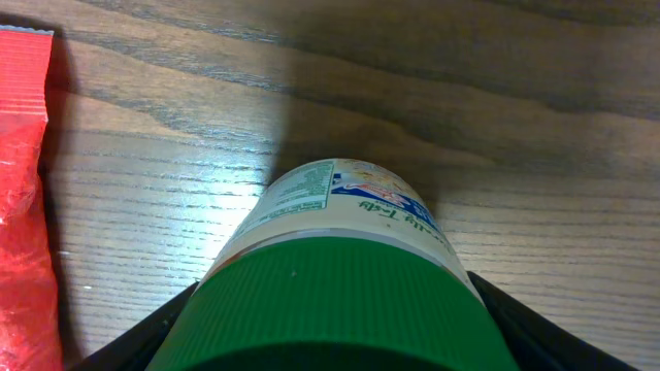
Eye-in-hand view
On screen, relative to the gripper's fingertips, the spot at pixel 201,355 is lower.
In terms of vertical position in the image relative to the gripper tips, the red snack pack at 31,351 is further down.
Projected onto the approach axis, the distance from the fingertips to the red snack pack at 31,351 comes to 1.7 cm.
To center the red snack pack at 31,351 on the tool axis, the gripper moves 11.4 cm left and 4.2 cm down.
